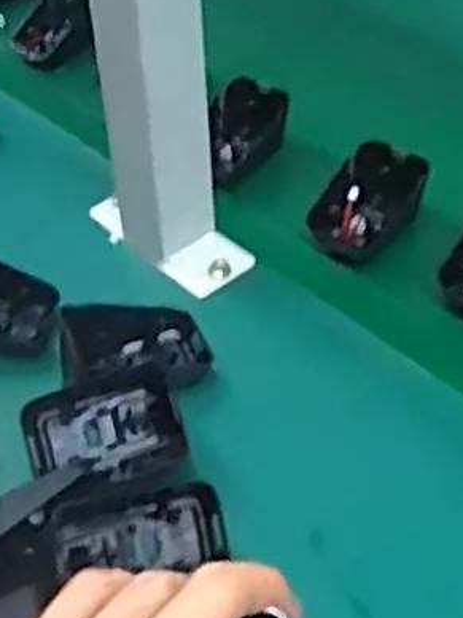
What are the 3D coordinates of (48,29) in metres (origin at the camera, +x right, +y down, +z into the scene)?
(-0.138, -0.211, 0.738)

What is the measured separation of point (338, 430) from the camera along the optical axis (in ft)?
1.55

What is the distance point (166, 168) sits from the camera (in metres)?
0.54

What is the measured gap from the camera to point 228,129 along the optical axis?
64.5 cm

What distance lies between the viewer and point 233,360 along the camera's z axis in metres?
0.51

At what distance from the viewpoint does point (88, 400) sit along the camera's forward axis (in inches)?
18.66

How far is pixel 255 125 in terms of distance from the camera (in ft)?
2.08

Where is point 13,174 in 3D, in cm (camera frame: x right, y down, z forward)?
(-14.1, -8.7, 63.9)

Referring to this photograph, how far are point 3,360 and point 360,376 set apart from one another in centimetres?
18.1

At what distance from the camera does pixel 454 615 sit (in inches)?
16.51

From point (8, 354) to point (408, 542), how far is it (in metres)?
0.22

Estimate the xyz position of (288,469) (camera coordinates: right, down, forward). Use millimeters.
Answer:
(25, 70, 464)

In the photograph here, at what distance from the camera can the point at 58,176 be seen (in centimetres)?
63.7

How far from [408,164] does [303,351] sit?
142 millimetres

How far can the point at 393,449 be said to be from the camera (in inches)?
18.31
